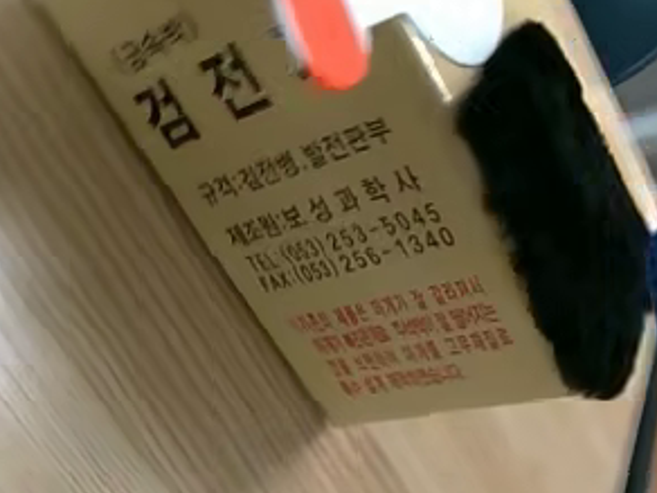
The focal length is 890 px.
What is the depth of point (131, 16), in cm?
24.3
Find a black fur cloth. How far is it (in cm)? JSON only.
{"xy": [574, 230], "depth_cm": 23.6}
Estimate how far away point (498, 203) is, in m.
0.23
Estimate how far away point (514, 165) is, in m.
0.23
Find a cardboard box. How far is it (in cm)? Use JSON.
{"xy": [336, 203], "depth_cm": 25.3}
